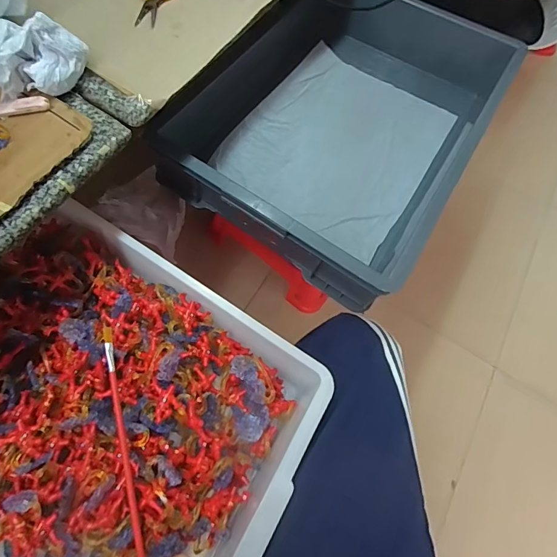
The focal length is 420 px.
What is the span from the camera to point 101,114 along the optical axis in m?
0.437

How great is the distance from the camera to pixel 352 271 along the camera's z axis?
568 millimetres

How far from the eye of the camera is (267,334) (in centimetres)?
53.2

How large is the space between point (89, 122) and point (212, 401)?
15.02 inches

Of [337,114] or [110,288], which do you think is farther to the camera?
[337,114]

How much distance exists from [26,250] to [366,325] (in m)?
0.512

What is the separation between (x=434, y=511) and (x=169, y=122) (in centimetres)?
105.1

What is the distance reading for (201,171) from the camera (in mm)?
584

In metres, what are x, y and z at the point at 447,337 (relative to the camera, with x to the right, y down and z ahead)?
(0.423, 0.137, 1.177)

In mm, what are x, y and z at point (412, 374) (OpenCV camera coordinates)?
(321, 225, 1138)

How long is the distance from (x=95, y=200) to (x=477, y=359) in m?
1.166

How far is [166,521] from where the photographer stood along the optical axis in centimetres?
47.3

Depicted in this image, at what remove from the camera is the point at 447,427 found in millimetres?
1139

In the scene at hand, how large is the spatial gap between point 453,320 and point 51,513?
105.6 centimetres

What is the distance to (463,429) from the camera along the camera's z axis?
3.747 ft

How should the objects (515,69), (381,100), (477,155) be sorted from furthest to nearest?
1. (477,155)
2. (381,100)
3. (515,69)

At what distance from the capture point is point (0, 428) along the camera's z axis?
49.0 centimetres

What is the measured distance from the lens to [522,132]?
168.6cm

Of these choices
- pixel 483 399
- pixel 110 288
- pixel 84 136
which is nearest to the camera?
pixel 84 136

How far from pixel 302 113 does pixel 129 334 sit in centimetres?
53.2

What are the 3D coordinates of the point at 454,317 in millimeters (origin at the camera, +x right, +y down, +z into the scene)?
(463, 90, 1233)

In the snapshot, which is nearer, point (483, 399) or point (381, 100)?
point (381, 100)
